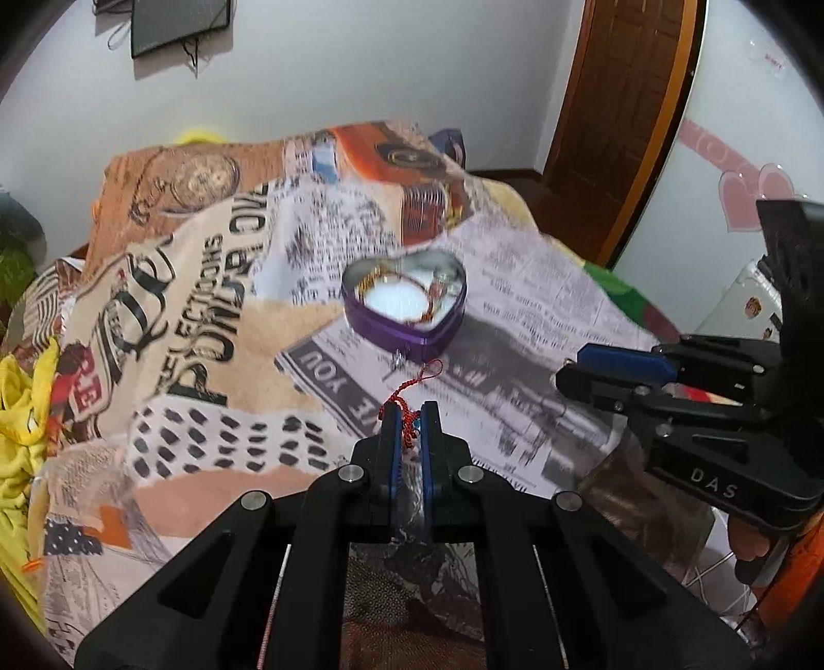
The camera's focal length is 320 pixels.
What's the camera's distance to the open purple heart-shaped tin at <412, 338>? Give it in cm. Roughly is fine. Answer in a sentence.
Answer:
Seen from the camera, the open purple heart-shaped tin at <412, 338> lies at a depth of 21cm.
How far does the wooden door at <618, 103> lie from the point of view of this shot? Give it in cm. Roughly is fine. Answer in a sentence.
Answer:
From the viewpoint of this photo, the wooden door at <618, 103> is 114cm away.
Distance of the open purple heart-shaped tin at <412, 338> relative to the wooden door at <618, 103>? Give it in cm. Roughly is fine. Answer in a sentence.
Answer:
The estimated distance from the open purple heart-shaped tin at <412, 338> to the wooden door at <618, 103> is 196cm.
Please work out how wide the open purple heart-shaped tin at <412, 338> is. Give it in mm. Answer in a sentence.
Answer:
The open purple heart-shaped tin at <412, 338> is approximately 91mm in width.
